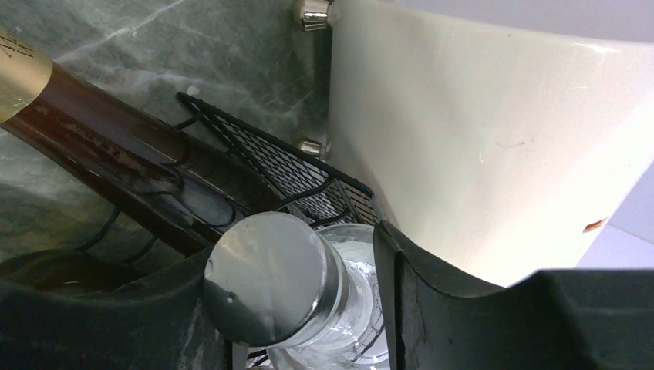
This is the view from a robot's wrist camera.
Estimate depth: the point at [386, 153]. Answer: Depth: 219mm.
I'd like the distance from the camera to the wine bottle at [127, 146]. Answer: The wine bottle at [127, 146] sits about 146mm away.
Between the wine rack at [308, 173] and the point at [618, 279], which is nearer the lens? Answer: Closer: the point at [618, 279]
